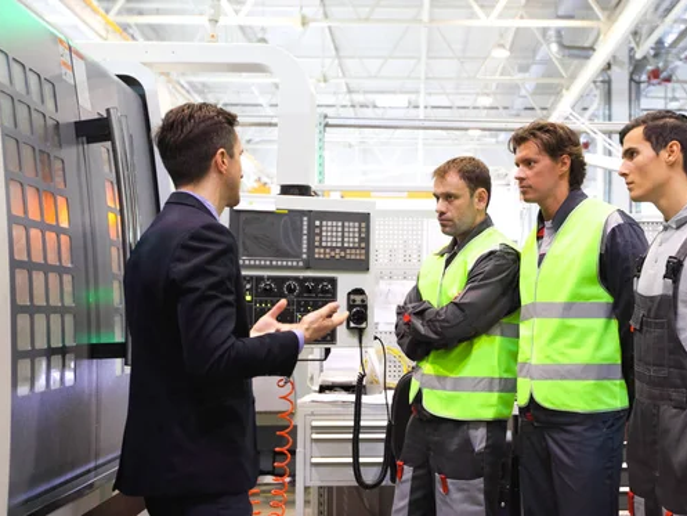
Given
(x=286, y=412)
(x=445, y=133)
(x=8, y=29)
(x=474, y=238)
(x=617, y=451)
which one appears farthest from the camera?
(x=445, y=133)

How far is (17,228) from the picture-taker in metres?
1.47

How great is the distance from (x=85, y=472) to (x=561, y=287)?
1.42 metres

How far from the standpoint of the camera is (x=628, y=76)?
8.20m

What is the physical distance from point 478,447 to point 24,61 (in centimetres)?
165

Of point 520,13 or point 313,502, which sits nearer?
point 313,502

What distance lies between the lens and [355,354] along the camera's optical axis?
3.39m

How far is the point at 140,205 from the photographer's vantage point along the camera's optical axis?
7.35ft

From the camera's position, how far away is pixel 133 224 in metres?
1.76

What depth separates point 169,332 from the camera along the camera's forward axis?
1444 mm

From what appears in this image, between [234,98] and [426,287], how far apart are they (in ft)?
31.5

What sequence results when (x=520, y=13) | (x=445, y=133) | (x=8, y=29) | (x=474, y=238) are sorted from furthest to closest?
(x=445, y=133)
(x=520, y=13)
(x=474, y=238)
(x=8, y=29)

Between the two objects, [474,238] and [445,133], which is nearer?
[474,238]

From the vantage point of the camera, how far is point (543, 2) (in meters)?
7.33

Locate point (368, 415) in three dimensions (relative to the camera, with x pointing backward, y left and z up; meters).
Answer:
(-2.88, -0.11, -0.67)

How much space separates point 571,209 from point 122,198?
1.31 metres

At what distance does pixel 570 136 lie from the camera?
2.16 metres

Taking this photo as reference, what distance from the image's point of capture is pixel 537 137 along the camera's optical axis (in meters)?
2.15

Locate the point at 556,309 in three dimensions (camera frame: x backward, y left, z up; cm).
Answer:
(-201, -63, -15)

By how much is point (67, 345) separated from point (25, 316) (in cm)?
22

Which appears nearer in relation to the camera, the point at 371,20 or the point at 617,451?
the point at 617,451

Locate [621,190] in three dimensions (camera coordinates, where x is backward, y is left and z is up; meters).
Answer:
(-8.58, -3.55, 0.87)

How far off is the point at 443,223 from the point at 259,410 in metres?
1.36
